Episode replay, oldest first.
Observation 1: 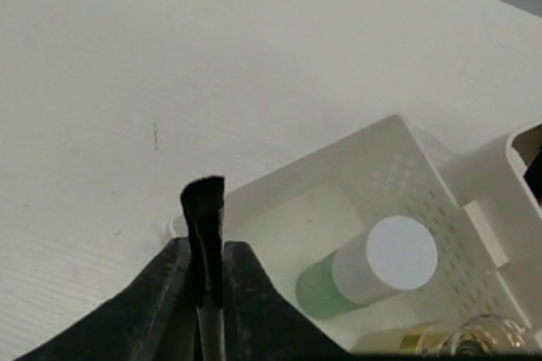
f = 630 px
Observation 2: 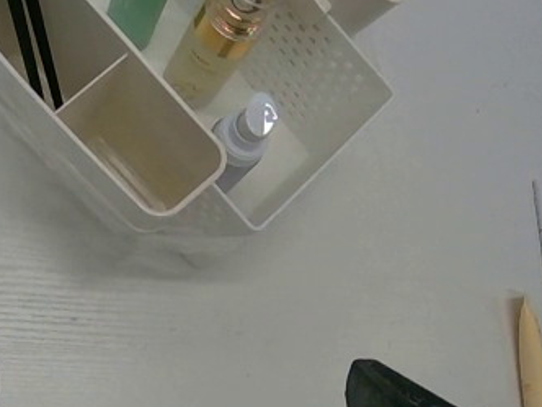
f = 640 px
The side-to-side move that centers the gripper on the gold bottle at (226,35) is 2 centimeters right.
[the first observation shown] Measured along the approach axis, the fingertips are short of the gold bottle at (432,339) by 4 centimeters.
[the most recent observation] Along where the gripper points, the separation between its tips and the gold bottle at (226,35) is 24 centimeters.
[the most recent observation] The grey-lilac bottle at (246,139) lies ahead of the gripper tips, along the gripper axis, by 18 centimeters.
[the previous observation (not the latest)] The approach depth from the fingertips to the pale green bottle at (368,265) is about 5 centimeters.
